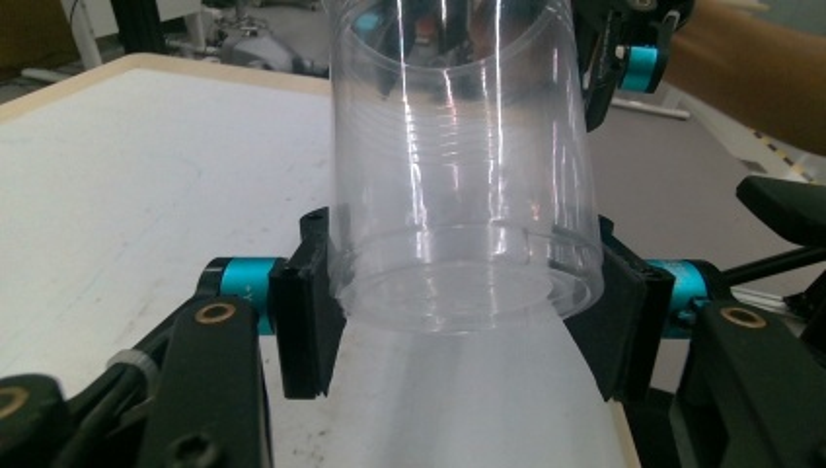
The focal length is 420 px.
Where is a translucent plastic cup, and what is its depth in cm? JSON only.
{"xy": [466, 252], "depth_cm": 7.6}
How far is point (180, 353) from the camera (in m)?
0.06
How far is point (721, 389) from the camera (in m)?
0.06
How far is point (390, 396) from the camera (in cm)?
21.4
